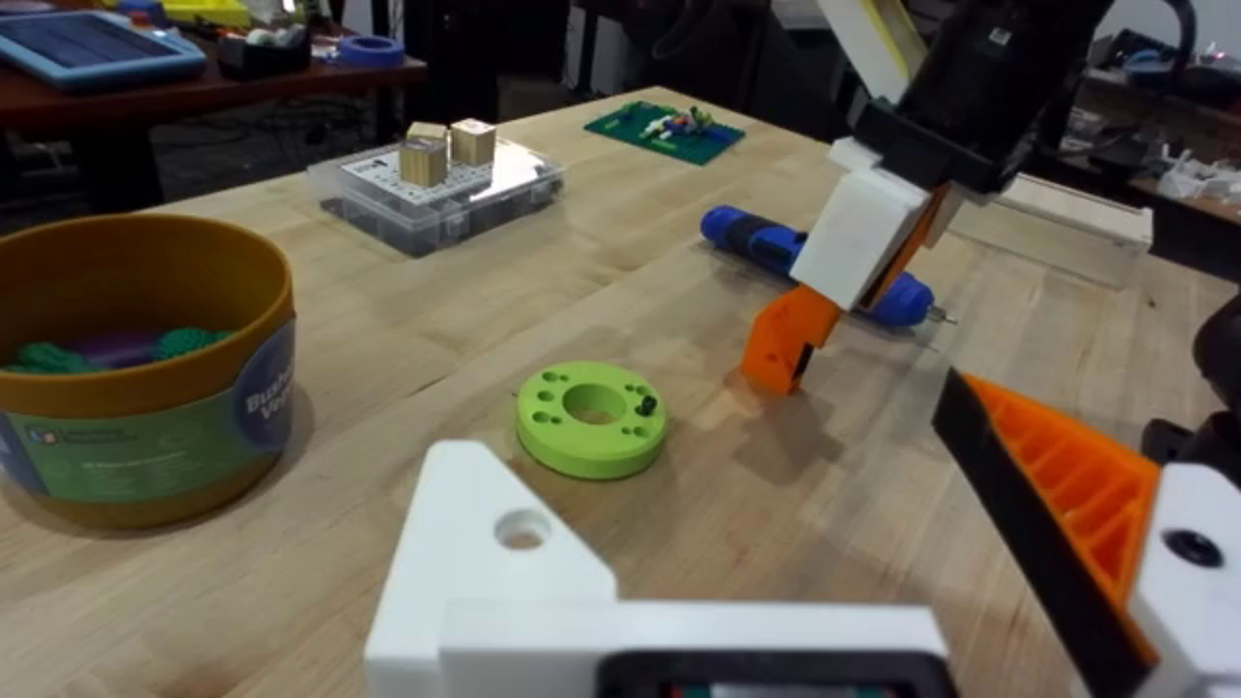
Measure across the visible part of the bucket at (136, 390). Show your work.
Real span ≈ 15.7 cm
Edge pixels: (148, 216), (148, 526)
Span in the image = 526 - 216 = 310 px
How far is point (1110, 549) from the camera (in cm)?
11.5
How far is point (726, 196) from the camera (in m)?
0.741
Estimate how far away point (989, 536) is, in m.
0.392
